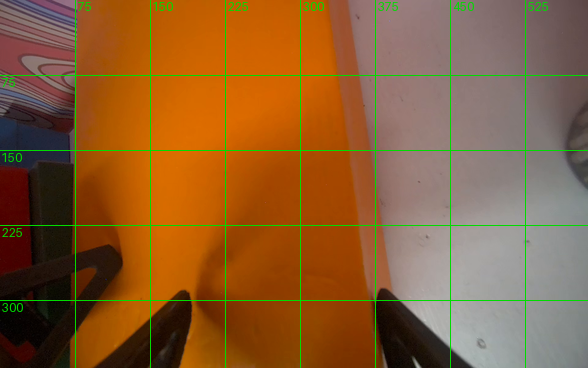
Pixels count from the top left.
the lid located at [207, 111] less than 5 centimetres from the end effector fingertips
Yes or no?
No.
